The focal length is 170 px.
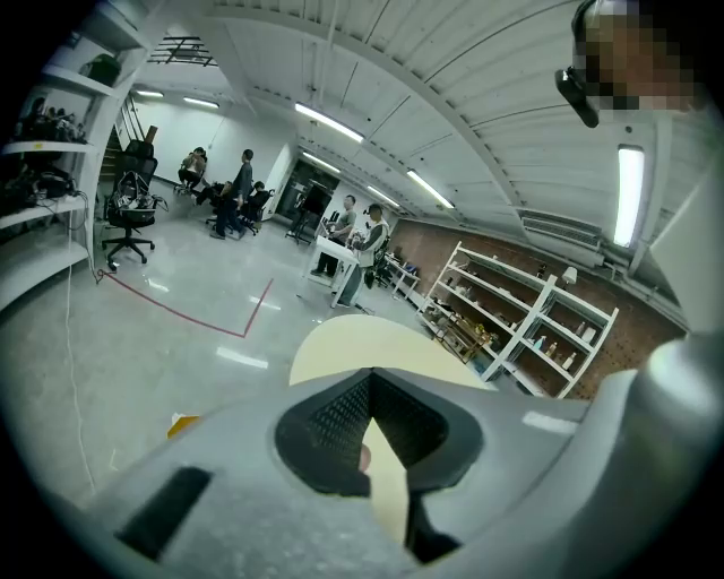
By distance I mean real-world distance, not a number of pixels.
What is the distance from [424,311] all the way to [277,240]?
406.7cm

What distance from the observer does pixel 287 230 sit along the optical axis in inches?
225.95

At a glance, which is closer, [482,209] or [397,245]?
[482,209]

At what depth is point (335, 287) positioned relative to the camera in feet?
9.986

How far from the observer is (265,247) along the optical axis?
3.218 m

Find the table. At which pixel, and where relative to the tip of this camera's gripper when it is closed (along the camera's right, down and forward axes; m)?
(351, 346), offset (-0.070, 0.162, 0.490)

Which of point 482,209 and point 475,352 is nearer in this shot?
point 475,352

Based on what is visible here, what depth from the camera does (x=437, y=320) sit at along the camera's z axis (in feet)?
11.728

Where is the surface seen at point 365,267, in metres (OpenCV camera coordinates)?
(-0.033, -0.299, 2.494)

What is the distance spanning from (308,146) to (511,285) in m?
6.440

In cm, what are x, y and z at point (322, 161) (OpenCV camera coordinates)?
(-141.4, -396.5, 453.5)

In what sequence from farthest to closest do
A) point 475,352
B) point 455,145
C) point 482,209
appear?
point 482,209
point 475,352
point 455,145

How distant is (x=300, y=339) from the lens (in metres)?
1.518

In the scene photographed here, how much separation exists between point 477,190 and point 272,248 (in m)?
4.317

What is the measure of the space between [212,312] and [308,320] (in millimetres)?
972

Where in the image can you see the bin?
[182, 425]

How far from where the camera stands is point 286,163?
4299mm

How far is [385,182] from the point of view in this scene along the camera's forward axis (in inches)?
200.63

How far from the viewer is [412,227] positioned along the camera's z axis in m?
6.389
